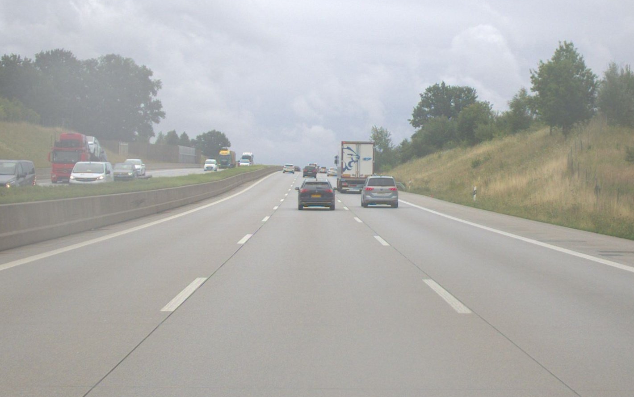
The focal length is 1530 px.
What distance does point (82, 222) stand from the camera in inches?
1646

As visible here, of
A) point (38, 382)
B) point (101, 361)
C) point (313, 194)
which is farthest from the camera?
point (313, 194)

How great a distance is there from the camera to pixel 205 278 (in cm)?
2371

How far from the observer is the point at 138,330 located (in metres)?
15.6

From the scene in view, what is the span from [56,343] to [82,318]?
244cm

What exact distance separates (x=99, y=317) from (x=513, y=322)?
458 cm

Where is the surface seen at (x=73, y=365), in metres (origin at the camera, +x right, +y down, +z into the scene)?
(-2.00, 1.36, 12.56)

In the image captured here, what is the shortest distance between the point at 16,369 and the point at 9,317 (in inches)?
182

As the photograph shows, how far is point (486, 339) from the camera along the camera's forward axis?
15020mm

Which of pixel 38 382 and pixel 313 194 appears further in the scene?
pixel 313 194

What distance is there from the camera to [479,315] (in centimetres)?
1768

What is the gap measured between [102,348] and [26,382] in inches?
94.8

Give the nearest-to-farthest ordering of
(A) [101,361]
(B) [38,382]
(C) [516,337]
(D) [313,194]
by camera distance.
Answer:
(B) [38,382], (A) [101,361], (C) [516,337], (D) [313,194]

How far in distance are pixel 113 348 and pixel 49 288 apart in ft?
23.8

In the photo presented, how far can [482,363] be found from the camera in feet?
42.9

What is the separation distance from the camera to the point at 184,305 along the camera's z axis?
1858cm

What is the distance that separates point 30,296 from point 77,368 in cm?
748

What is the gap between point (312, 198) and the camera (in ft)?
227

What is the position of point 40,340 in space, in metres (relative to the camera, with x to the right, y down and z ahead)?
(-2.59, 1.33, 14.38)

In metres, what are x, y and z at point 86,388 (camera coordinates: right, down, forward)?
(-1.69, 1.38, 11.25)

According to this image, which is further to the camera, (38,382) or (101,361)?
(101,361)

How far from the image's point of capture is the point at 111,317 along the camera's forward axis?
16997 mm
